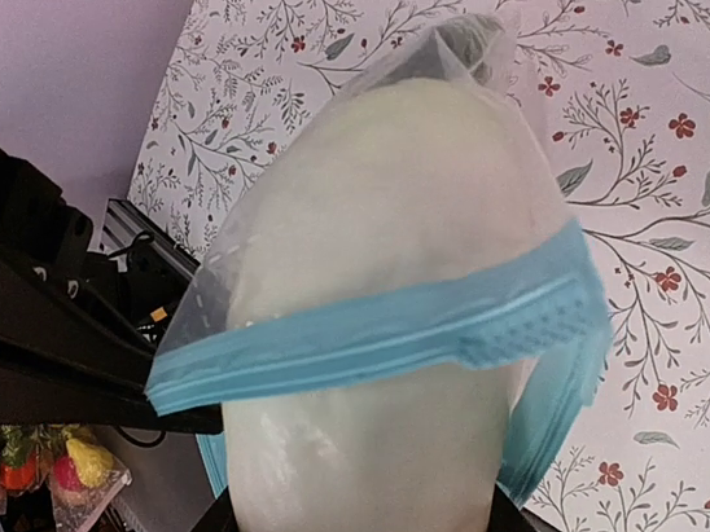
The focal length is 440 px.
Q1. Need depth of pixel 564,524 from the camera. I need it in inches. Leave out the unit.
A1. 9.8

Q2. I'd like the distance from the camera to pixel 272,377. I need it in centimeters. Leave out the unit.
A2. 6.8

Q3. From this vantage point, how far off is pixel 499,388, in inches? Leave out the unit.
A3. 2.8

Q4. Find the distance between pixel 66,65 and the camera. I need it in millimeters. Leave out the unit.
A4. 442

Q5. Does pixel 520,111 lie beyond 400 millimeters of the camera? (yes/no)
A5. no

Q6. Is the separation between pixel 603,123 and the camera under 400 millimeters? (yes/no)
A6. yes

